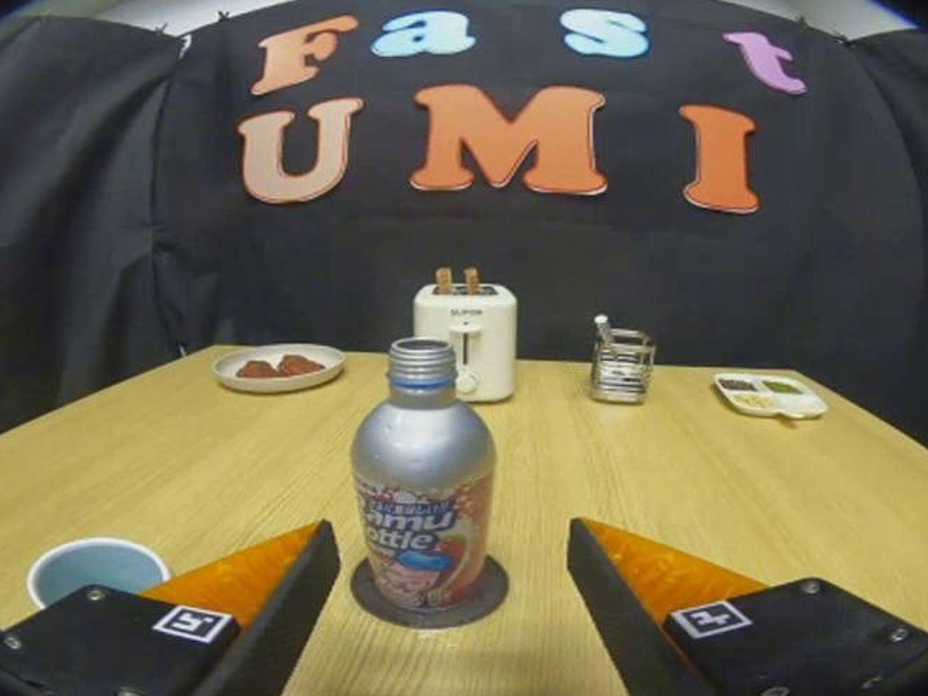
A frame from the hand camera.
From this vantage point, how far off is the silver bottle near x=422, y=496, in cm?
Roughly 19.3 cm.
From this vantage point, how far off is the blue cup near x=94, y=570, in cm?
Roughly 16.1 cm.
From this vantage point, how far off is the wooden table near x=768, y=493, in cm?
Roughly 33.7 cm.
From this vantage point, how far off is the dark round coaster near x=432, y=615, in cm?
Roughly 23.8 cm.
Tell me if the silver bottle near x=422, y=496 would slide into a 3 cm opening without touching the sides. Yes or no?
no
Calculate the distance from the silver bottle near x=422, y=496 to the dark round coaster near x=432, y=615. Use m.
I get 0.113 m.
